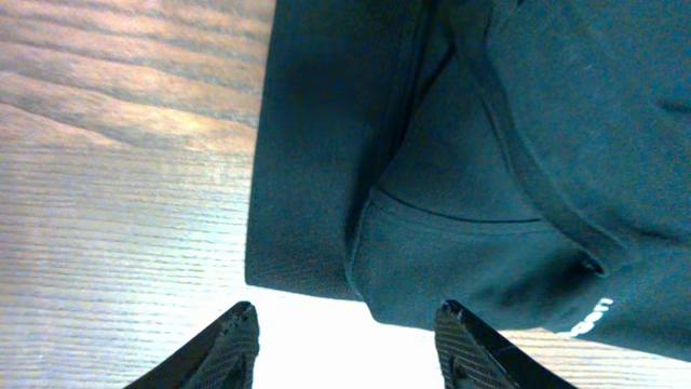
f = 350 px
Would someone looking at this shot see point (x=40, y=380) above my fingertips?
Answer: no
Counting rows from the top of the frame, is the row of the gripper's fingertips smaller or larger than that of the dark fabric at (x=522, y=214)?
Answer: larger
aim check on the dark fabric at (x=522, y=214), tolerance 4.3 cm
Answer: no
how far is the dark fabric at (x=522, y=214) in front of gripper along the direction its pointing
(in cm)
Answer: 8.1 cm
